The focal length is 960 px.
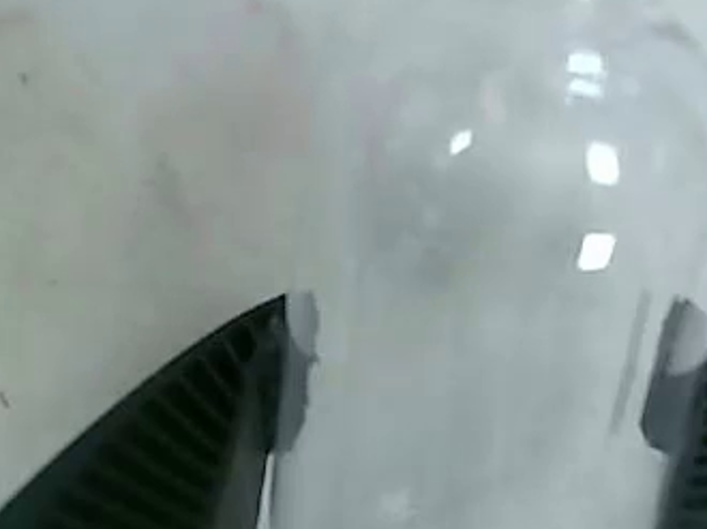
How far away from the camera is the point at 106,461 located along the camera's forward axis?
0.105 m

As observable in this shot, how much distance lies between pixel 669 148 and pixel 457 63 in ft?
0.101

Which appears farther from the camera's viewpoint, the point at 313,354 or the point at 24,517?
the point at 313,354

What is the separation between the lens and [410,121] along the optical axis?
12.3 centimetres

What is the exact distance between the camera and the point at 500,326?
0.128 m

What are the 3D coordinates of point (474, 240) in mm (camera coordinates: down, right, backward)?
(-3, 16, -125)

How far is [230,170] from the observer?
0.134 metres

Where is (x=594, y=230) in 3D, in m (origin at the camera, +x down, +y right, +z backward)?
(-0.004, 0.031, -0.124)

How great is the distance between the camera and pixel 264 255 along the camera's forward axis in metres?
0.135

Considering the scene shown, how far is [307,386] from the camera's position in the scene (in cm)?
13.5

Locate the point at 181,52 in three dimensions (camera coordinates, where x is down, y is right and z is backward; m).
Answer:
(-0.028, -0.023, -0.129)

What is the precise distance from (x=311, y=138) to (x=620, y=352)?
5.1 centimetres

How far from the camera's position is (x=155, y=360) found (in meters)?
0.140

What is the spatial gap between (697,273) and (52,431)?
94 millimetres

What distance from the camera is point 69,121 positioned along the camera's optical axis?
13.1 cm

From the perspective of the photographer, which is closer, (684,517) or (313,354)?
(684,517)

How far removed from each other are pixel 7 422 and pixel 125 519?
5.1 centimetres

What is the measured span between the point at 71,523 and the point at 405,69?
0.067 metres

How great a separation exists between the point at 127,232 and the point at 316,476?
0.142ft

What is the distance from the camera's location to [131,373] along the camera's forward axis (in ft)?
0.462
